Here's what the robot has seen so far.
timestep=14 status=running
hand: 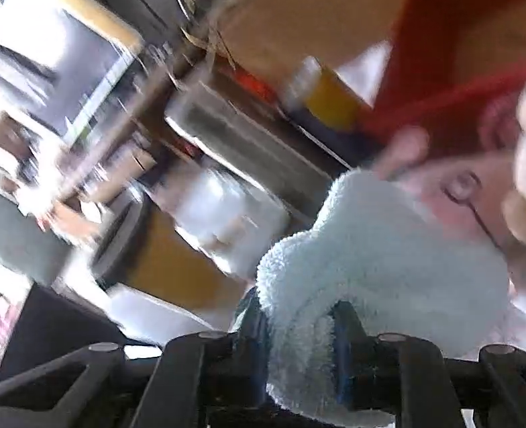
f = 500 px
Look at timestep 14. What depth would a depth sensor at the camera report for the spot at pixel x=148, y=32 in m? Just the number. 1.4
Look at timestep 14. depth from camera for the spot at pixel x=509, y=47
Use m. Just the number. 0.4
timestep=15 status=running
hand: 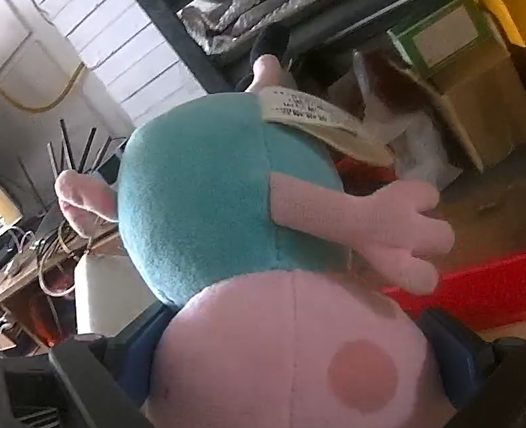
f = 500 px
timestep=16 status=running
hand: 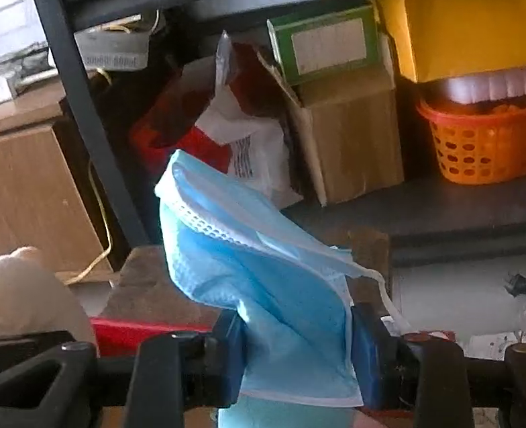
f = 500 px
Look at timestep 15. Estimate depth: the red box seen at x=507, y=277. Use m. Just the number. 0.3
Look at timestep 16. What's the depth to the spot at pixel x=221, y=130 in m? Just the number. 0.6
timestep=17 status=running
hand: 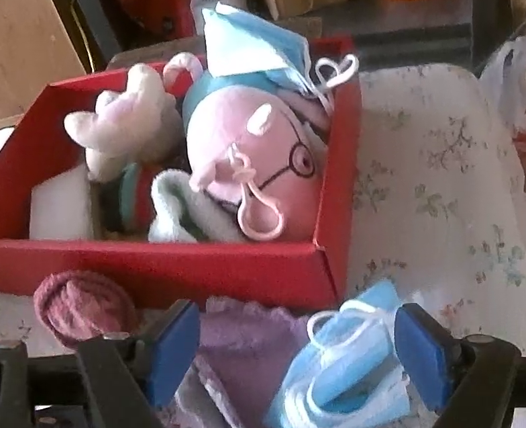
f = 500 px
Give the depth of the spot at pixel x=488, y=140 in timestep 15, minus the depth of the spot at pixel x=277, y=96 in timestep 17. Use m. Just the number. 0.4
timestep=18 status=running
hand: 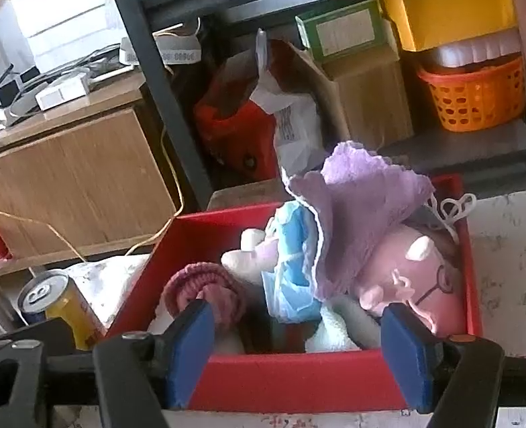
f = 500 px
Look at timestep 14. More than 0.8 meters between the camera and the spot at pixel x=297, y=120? Nope
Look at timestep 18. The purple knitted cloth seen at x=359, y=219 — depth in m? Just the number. 0.3
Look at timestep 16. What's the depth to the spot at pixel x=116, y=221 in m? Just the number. 0.7
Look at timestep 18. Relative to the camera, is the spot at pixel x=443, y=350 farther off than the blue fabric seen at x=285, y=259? Nope
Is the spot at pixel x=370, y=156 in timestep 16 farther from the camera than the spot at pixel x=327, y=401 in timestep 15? Yep
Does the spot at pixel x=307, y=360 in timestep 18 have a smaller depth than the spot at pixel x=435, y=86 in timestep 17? Yep
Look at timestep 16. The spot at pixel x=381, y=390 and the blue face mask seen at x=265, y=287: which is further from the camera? blue face mask seen at x=265, y=287
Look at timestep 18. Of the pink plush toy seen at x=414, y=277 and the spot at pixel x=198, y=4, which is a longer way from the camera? spot at pixel x=198, y=4
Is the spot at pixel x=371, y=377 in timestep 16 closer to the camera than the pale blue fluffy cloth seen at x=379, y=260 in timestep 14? Yep
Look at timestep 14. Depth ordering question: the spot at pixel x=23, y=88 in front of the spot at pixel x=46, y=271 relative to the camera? Yep
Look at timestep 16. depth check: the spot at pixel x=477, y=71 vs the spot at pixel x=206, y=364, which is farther spot at pixel x=477, y=71
